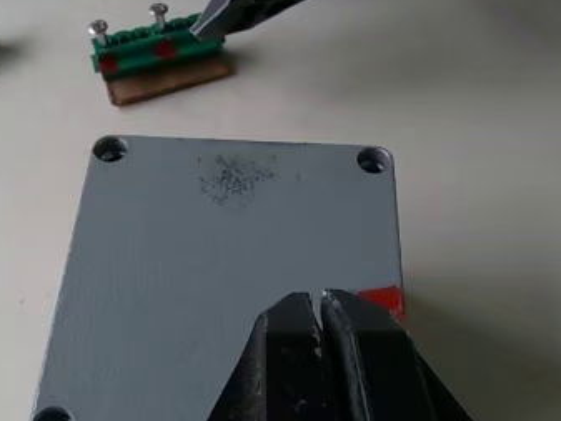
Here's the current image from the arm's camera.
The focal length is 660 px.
Q1. So how far away from us is the lid near (222, 278) in this picture in cm?
A1. 13.8

Q2. How far does the surface at (135, 110) lie from the point of view of this shot in cm?
A2. 24.2

Q3. Are the camera and the surface at (178, 328) more than 9 centimetres apart? Return a boolean.
A3. True

Q4. From where this photo was taken, how far away is the surface at (153, 300) in cm?
A4. 13.4

Q5. which is deeper the surface at (145, 19) or the surface at (185, 370)
A5. surface at (145, 19)

Q6. distance camera the surface at (74, 242)
[cm]
A6. 14.1

Q7. How far off is the surface at (105, 153) from whoever took this picture in cm?
A7. 15.9

